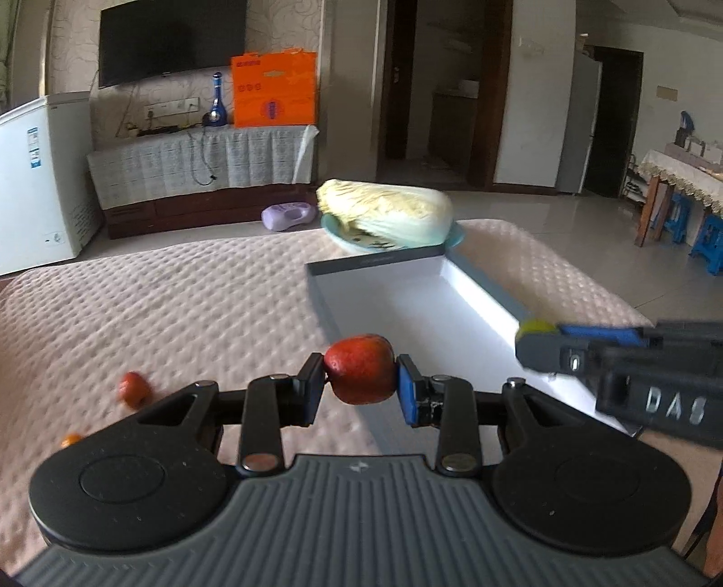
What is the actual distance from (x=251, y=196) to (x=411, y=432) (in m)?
1.645

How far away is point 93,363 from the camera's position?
0.249 metres

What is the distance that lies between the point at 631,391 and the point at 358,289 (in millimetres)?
311

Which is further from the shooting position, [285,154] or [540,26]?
[540,26]

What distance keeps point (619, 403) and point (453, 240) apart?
15.71 inches

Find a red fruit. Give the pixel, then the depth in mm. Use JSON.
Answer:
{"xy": [359, 368], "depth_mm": 136}

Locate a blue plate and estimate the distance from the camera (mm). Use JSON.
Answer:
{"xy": [457, 235], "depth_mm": 471}

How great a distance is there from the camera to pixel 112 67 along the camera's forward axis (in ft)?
4.116

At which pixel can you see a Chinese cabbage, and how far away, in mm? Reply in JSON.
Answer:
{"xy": [384, 211], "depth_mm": 451}

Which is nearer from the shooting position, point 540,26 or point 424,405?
point 424,405

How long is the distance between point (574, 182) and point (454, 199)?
62.63 inches

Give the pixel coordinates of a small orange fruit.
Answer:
(71, 438)

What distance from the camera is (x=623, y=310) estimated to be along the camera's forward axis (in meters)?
0.370

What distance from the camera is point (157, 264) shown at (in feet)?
1.342

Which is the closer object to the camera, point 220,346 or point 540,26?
point 220,346

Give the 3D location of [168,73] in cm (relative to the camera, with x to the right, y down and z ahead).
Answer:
(-110.9, -120.8, 143.1)

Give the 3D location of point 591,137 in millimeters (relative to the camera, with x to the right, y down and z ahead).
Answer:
(2327, -1473, 2578)

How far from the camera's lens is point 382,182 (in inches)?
96.89

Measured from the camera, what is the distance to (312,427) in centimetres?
23.1

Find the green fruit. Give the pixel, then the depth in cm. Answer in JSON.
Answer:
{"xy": [536, 325], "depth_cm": 15.8}

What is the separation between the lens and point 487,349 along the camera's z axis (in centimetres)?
30.8

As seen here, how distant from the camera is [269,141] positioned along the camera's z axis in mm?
1527
